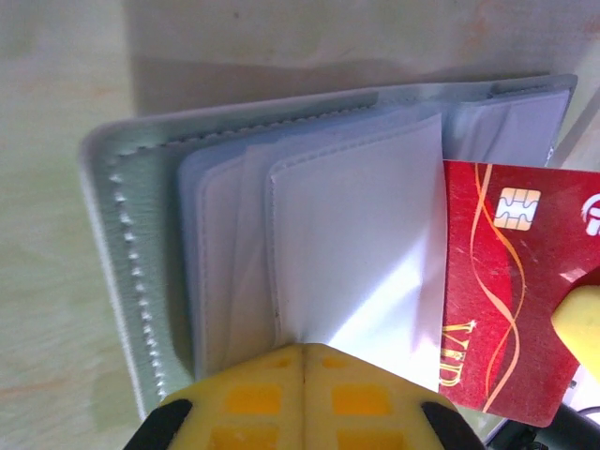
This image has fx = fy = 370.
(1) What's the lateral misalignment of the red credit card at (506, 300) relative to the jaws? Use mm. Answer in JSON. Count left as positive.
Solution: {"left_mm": -58}
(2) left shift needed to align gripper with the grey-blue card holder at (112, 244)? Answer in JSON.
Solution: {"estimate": true}
